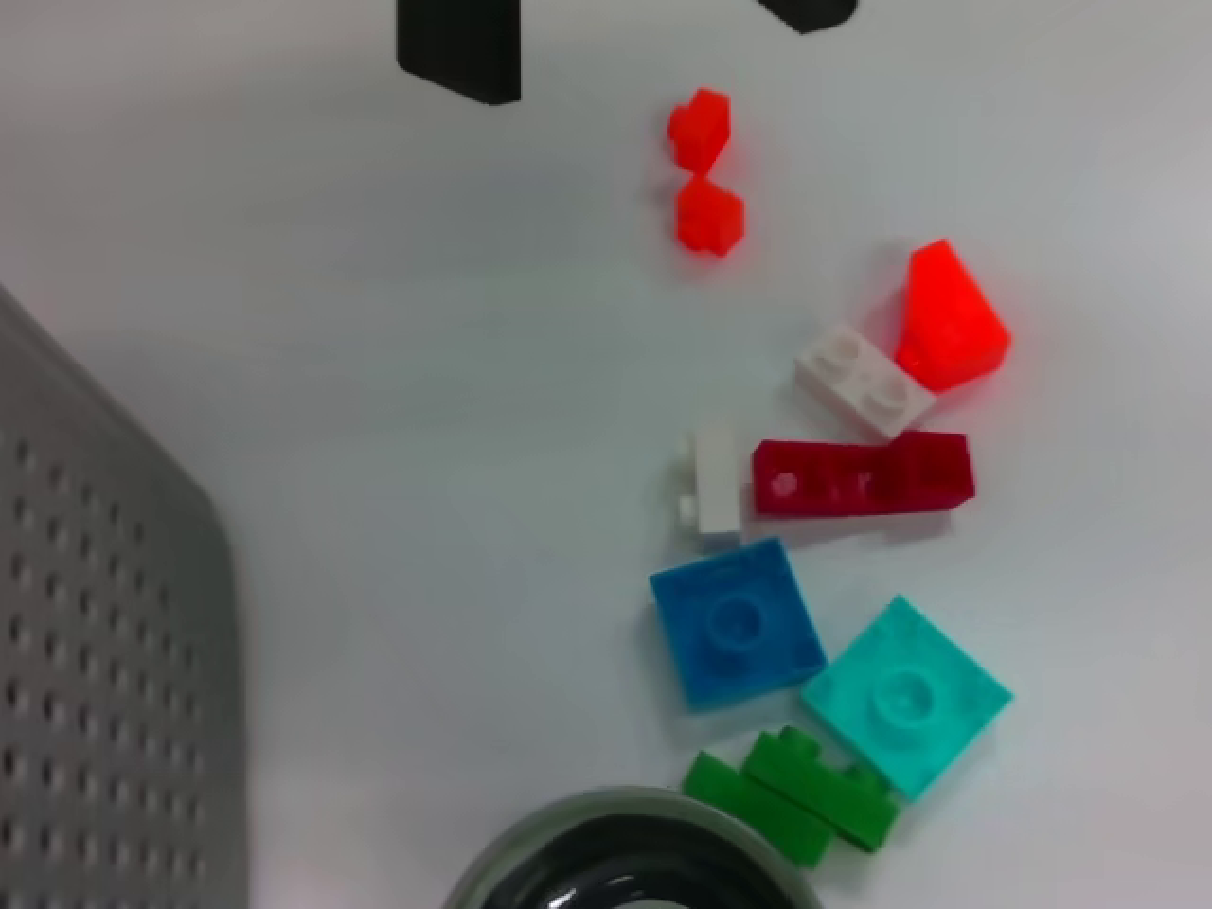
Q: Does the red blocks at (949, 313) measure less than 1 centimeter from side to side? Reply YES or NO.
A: NO
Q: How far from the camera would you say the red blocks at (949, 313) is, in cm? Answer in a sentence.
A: The z-distance from the camera to the red blocks at (949, 313) is 28 centimeters.
